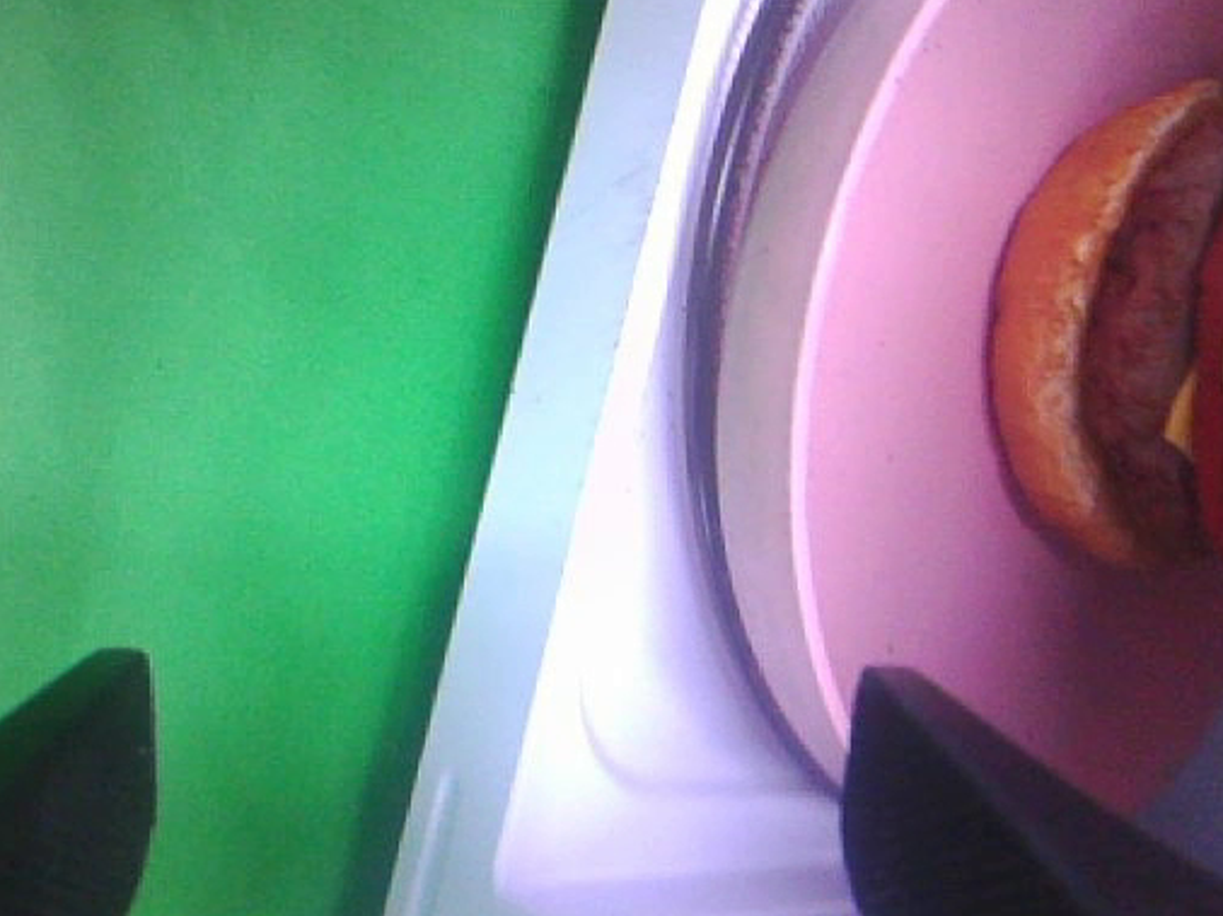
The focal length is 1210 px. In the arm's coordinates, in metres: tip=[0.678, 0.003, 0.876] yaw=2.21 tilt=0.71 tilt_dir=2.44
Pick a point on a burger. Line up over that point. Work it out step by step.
Burger: pixel (1137, 327)
Where the gripper would land: (117, 524)
Offset right in the picture ≈ 0.160 m
Offset up in the picture ≈ 0.027 m
Picture right, in the arm's axes = (cos(yaw), sin(yaw)) = (cos(2.21), sin(2.21)) = (-0.597, 0.803)
Picture up, in the arm's axes = (-sin(yaw), cos(yaw)) = (-0.803, -0.597)
Move = offset right * picture right + offset up * picture up = 0.160 * (-0.597, 0.803) + 0.027 * (-0.803, -0.597) = (-0.117, 0.112) m
Goal = tip + move = (0.678, 0.003) + (-0.117, 0.112) = (0.561, 0.115) m
Distance to move = sqrt((-0.117)^2 + 0.112^2) = 0.162 m
Lined up already (within 0.02 m)? 0.162 >= 0.02, so no
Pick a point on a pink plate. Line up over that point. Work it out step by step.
Pink plate: pixel (1030, 13)
Where the gripper would land: (117, 524)
Offset right in the picture ≈ 0.167 m
Offset up in the picture ≈ 0.085 m
Picture right, in the arm's axes = (cos(yaw), sin(yaw)) = (cos(2.21), sin(2.21)) = (-0.597, 0.803)
Picture up, in the arm's axes = (-sin(yaw), cos(yaw)) = (-0.803, -0.597)
Move = offset right * picture right + offset up * picture up = 0.167 * (-0.597, 0.803) + 0.085 * (-0.803, -0.597) = (-0.168, 0.083) m
Goal = tip + move = (0.678, 0.003) + (-0.168, 0.083) = (0.510, 0.086) m
Distance to move = sqrt((-0.168)^2 + 0.083^2) = 0.187 m
Lined up already (within 0.02 m)? 0.187 >= 0.02, so no
